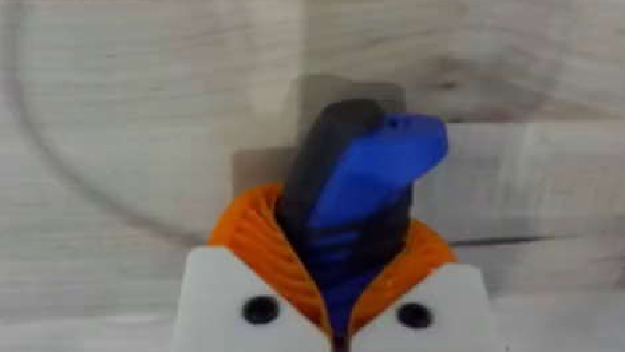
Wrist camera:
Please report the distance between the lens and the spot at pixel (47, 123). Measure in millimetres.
183 millimetres
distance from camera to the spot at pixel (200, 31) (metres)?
0.173 metres
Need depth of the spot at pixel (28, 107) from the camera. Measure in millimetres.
180 millimetres
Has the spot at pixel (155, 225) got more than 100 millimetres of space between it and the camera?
yes
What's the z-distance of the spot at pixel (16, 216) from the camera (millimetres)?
199 millimetres
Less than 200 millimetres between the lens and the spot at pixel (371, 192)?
yes
